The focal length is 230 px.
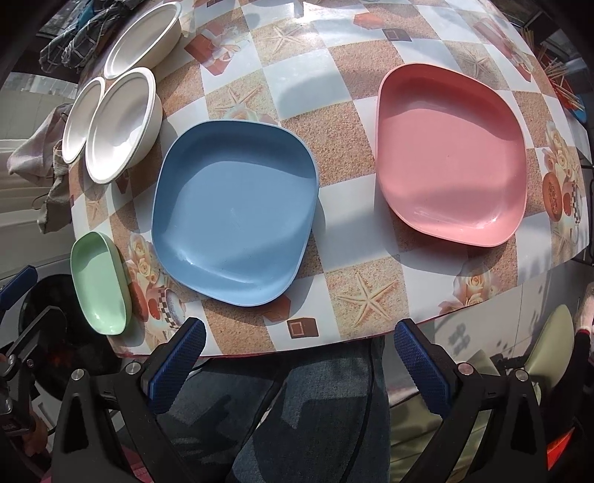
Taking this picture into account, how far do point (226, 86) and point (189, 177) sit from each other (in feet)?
0.357

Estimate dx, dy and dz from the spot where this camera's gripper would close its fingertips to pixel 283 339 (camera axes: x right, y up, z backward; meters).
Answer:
(-0.016, -0.050, -0.089)

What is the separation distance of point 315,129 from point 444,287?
0.607ft

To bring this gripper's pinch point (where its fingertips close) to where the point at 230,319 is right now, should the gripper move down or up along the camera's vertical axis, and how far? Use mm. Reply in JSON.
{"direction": "down", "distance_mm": 34}

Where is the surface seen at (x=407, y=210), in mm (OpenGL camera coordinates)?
(89, 34, -170)

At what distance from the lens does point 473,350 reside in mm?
633

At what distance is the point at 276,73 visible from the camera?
0.584 ft

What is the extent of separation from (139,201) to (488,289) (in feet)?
1.321

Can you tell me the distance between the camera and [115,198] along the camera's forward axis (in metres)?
0.239

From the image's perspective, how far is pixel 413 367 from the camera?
0.083 m

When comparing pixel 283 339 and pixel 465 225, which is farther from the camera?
pixel 283 339

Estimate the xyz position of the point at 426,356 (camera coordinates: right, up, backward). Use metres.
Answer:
(0.050, -0.041, -0.074)

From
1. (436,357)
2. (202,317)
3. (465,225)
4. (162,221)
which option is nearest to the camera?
(436,357)

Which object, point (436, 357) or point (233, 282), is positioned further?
point (233, 282)

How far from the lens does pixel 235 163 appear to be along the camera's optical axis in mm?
199

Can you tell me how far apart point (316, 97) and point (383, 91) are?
63 millimetres

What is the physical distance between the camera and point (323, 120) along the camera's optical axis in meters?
0.181

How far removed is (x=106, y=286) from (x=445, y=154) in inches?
18.59

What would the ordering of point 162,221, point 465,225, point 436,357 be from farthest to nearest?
point 162,221 > point 465,225 > point 436,357

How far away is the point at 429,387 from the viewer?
0.066 metres

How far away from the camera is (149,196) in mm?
226

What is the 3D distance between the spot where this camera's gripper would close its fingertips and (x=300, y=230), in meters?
0.079

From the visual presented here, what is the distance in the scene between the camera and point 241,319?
224mm

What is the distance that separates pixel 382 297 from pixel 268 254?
0.110 meters

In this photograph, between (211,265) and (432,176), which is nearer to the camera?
(432,176)

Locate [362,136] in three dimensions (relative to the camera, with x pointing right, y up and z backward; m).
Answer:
(0.055, 0.101, -0.177)

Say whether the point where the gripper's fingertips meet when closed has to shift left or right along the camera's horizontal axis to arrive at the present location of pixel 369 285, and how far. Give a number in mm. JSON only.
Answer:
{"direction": "right", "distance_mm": 62}
